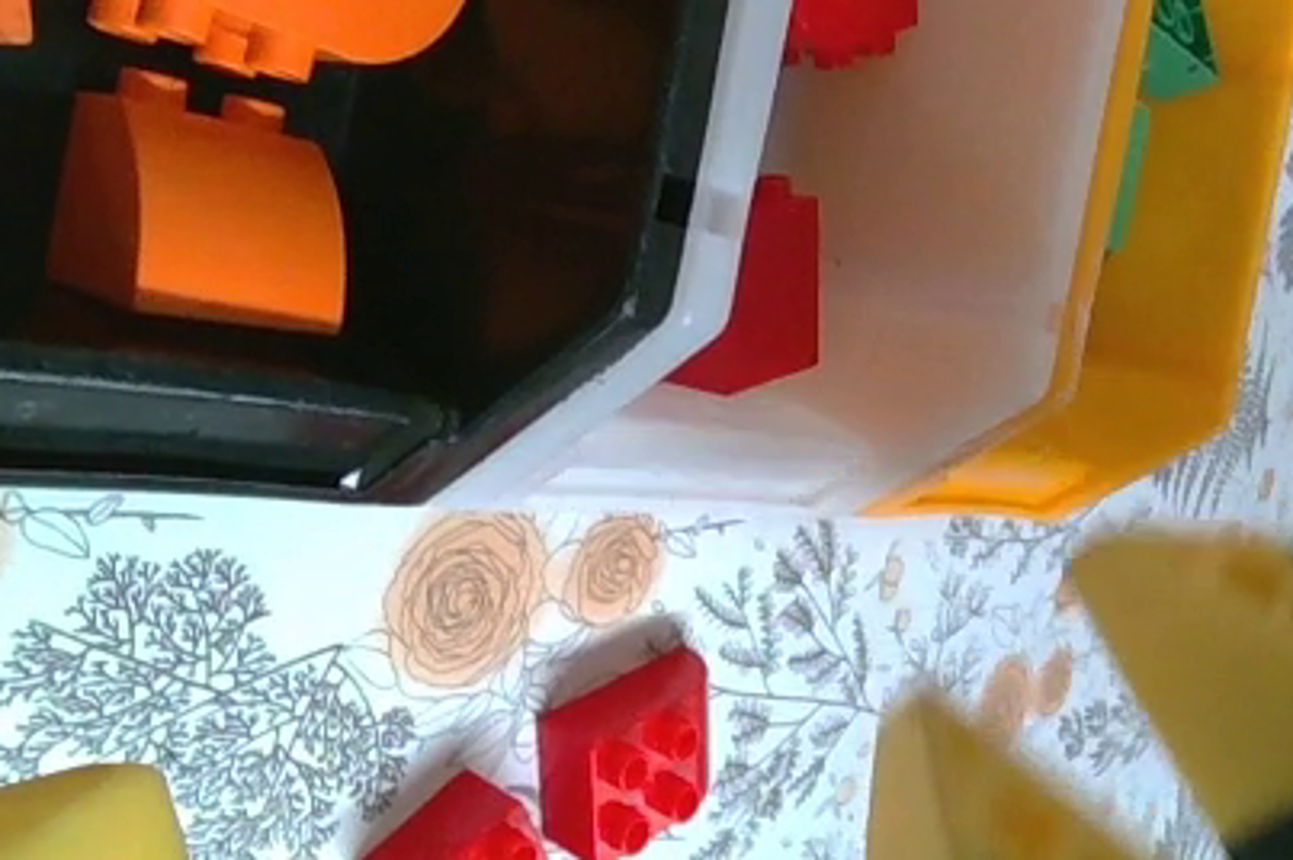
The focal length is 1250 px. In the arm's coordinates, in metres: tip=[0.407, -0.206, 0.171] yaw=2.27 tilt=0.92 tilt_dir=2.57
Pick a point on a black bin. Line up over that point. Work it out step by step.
Black bin: at (219, 425)
Going straight down, the gripper lands at: (104, 504)
Offset right in the image ≈ 0.013 m
Offset up in the image ≈ 0.008 m
Image right, in the arm's axes = (cos(yaw), sin(yaw)) = (cos(2.27), sin(2.27)) = (-0.644, 0.765)
Image up, in the arm's axes = (-sin(yaw), cos(yaw)) = (-0.765, -0.644)
Move = offset right * image right + offset up * image up = 0.013 * (-0.644, 0.765) + 0.008 * (-0.765, -0.644) = (-0.014, 0.005) m
New position = tip + move = (0.407, -0.206) + (-0.014, 0.005) = (0.393, -0.201) m
Distance to move = sqrt((-0.014)^2 + 0.005^2) = 0.015 m
Lined up before moving (within 0.02 m)? 0.015 < 0.02, so yes
